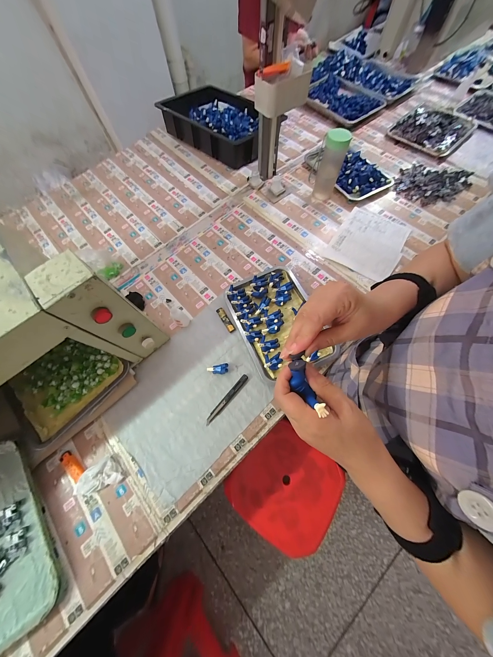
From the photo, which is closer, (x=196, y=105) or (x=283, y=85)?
(x=283, y=85)

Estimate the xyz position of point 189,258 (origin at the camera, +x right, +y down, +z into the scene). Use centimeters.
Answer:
(-18.5, -22.7, 67.5)

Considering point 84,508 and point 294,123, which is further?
point 294,123

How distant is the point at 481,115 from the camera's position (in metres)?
0.852

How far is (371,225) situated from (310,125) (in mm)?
610

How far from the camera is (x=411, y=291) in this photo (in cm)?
25.4

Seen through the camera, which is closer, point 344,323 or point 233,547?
point 344,323

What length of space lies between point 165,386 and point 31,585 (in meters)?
0.409

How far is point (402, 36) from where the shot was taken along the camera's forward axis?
3.241ft

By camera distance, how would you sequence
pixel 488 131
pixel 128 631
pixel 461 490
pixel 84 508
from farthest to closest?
pixel 488 131, pixel 128 631, pixel 84 508, pixel 461 490

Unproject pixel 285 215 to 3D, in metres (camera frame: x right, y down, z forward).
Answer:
(0.131, -0.379, 0.697)

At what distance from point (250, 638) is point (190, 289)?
4.549ft

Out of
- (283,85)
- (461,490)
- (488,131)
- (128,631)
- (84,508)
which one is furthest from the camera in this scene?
(488,131)

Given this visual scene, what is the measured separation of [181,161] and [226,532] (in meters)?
1.618

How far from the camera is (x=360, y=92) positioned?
3.017 feet

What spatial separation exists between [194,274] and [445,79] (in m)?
1.489

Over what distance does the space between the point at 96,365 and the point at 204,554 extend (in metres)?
1.079

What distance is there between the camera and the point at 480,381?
0.514 ft

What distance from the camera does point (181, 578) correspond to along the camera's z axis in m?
0.903

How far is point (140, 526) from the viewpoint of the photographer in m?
0.419

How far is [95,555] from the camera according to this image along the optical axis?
405 mm

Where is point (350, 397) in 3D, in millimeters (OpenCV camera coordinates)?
(199, 132, 396)

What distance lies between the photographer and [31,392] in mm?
505
